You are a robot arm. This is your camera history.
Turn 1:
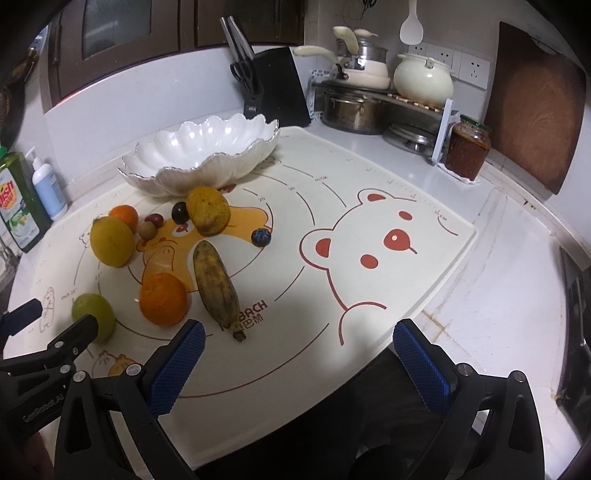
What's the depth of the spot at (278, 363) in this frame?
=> 157 mm
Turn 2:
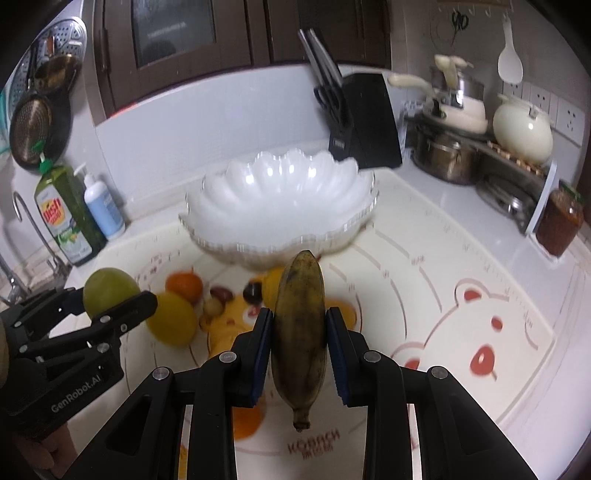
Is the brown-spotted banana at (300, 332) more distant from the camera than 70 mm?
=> yep
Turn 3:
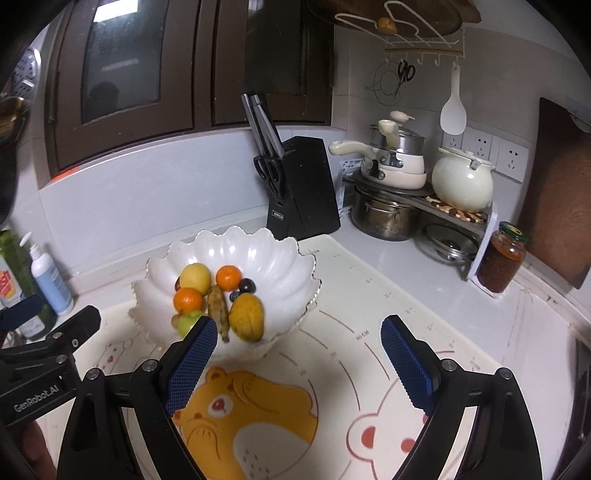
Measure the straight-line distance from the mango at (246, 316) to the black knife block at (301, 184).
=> 273 mm
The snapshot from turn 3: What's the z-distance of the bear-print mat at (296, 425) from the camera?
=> 200 mm
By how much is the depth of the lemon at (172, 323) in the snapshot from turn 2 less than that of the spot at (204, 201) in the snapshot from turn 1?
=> 55 mm
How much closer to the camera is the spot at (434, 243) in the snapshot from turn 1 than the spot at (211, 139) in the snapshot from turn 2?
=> 162 mm
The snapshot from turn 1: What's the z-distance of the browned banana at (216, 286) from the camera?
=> 174 mm
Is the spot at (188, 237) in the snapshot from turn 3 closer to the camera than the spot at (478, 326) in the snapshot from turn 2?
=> nope
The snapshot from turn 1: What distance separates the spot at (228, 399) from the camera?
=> 134 mm
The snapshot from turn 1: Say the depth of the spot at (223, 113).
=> 497 mm
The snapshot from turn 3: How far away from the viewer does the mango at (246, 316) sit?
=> 284 mm
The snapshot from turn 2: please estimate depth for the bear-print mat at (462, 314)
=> 211 mm
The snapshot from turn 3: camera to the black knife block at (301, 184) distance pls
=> 433 mm
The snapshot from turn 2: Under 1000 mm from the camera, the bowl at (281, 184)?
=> yep
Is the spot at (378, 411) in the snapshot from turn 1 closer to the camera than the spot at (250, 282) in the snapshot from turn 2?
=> yep
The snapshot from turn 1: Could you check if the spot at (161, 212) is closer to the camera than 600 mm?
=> yep
